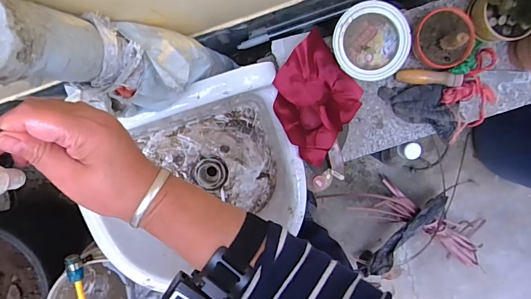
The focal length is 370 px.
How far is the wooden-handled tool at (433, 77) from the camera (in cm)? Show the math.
Edges: (395, 75), (463, 79)
True size across the view ≈ 13.7 cm
Size in the image = √((463 − 395)² + (79 − 75)²) = 68 px
Depth = focal length × true size / size in the image = 370 × 13.7 / 68 = 74.5 cm
